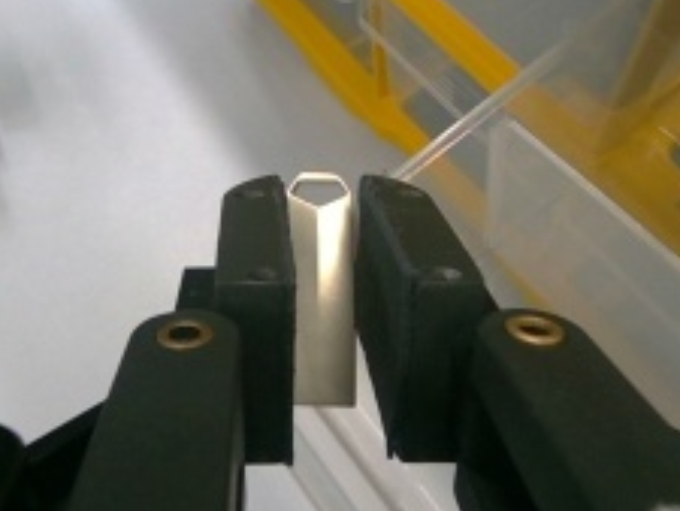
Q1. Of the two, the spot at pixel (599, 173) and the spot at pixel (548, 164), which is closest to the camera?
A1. spot at pixel (548, 164)

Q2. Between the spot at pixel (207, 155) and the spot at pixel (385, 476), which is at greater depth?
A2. spot at pixel (207, 155)

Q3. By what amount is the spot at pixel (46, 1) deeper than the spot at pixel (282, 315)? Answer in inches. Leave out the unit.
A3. 14.3

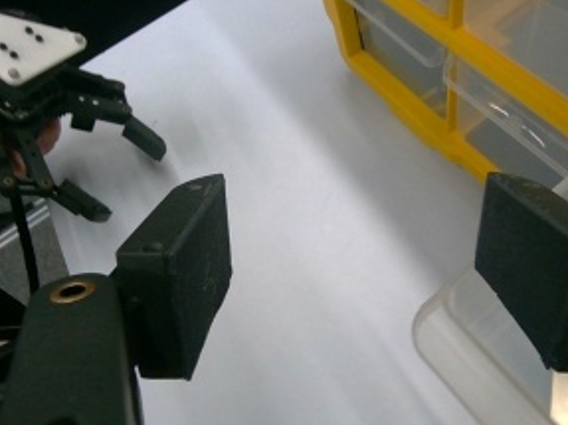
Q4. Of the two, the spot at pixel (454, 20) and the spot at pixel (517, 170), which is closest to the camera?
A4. spot at pixel (454, 20)

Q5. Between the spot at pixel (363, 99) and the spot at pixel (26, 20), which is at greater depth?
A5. spot at pixel (363, 99)

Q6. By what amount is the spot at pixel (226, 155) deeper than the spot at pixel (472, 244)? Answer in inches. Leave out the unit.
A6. 4.3

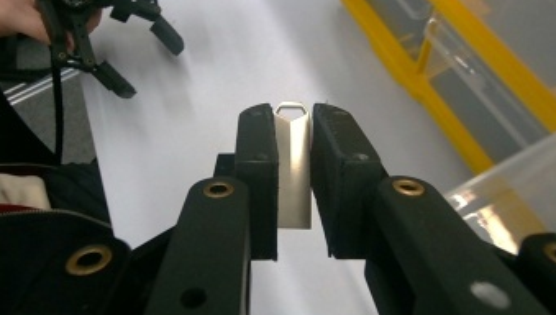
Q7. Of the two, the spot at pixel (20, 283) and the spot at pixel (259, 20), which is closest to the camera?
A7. spot at pixel (20, 283)

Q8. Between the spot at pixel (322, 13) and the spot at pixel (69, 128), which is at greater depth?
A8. spot at pixel (69, 128)

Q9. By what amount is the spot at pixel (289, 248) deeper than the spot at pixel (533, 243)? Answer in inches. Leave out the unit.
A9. 9.7

